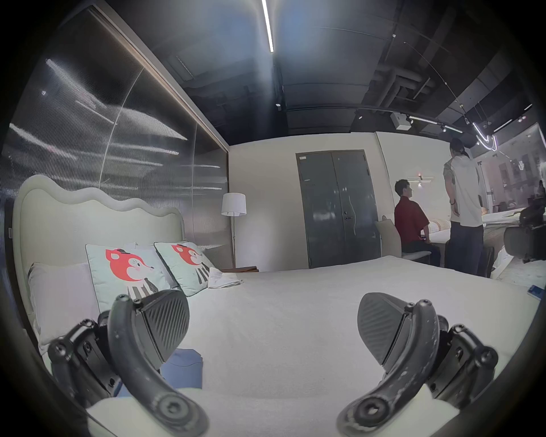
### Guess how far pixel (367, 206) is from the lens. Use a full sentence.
Pixel (367, 206) lies at roughly 270.2 centimeters from the camera.

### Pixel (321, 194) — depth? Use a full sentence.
Seen from the camera, pixel (321, 194) lies at a depth of 283.0 centimeters.

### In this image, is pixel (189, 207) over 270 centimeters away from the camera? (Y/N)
N

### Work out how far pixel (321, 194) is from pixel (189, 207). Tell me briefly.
Straight-line distance, pixel (321, 194) to pixel (189, 207): 217.9 centimeters.

